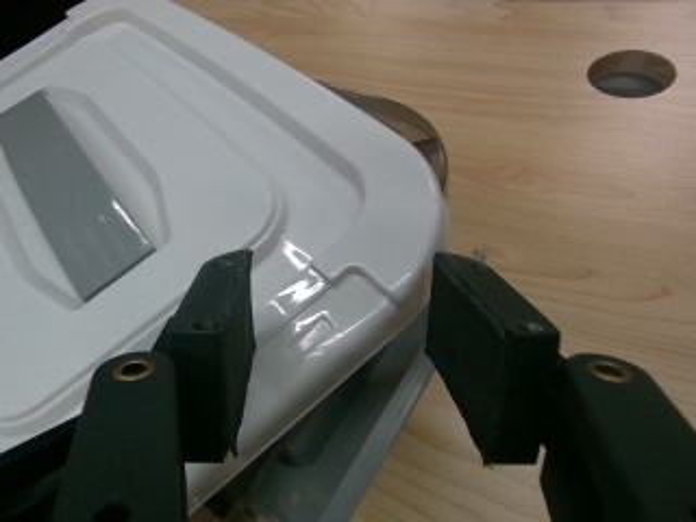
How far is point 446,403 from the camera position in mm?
231

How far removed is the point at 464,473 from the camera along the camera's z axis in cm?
21.4

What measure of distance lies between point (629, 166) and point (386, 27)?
235 mm

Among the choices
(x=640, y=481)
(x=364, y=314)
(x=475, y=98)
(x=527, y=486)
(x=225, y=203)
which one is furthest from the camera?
(x=475, y=98)

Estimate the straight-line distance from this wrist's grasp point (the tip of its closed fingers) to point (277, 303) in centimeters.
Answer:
1.9

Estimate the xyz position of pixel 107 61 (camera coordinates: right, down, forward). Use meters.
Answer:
(-0.113, -0.094, 0.212)

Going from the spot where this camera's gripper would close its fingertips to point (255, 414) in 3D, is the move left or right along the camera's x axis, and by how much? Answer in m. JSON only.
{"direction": "left", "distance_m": 0.018}

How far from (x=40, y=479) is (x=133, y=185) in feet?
0.44

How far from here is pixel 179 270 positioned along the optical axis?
0.495 feet

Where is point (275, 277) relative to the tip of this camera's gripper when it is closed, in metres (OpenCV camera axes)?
(-0.019, -0.004, 0.021)

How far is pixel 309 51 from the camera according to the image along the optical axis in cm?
41.9

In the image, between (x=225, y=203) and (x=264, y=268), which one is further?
(x=225, y=203)

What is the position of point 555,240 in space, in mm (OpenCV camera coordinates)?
(114, -11, 272)

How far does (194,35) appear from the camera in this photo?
20.5cm

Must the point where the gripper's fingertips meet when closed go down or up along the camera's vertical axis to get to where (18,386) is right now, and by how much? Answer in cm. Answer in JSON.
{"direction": "down", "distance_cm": 3.0}

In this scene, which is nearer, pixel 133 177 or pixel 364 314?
pixel 364 314

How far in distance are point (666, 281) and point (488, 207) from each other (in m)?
0.10

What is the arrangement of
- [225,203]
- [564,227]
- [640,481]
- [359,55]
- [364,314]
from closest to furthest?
[640,481]
[364,314]
[225,203]
[564,227]
[359,55]

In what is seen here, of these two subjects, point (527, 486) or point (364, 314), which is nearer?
point (364, 314)

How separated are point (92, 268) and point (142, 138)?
6.0 centimetres

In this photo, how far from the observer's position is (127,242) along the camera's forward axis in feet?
0.53

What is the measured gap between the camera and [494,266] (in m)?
0.27

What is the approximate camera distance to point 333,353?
0.351ft

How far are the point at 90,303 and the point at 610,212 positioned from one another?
0.27 m

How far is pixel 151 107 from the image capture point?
19.3 centimetres

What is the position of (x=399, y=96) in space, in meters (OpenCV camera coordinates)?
(0.038, -0.124, 0.362)

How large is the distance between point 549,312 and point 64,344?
8.63 inches
